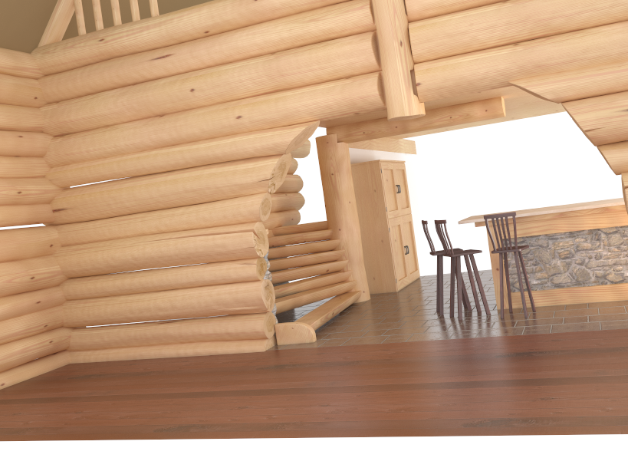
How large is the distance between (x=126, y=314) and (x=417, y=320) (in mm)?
3958

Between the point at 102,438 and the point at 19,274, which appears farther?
the point at 19,274

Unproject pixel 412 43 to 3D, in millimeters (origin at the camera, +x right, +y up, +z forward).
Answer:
(1113, 2179, 7617)

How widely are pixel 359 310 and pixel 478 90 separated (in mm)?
4444

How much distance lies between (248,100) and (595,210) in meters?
4.62

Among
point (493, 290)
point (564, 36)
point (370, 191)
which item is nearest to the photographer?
point (564, 36)

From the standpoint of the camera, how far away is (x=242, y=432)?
5518 mm

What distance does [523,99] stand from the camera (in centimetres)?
1126

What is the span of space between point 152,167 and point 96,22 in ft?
7.27

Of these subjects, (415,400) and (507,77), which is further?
(507,77)

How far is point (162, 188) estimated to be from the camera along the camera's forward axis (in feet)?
29.7

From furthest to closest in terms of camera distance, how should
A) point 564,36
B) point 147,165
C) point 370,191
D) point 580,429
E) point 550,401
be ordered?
point 370,191
point 147,165
point 564,36
point 550,401
point 580,429

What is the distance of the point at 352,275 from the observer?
38.1ft

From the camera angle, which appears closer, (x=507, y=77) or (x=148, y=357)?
(x=507, y=77)

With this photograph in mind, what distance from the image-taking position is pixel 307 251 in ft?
38.0

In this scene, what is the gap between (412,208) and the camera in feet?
53.9

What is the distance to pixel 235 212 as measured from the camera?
8719mm

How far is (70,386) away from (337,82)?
4799 millimetres

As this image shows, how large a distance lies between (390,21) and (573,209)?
335 cm

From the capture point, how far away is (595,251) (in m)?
8.71

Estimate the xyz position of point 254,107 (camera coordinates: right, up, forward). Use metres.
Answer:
(-0.73, 1.59, 8.41)

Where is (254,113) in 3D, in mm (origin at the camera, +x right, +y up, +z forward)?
(-739, 1506, 8412)

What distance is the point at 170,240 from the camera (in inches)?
353
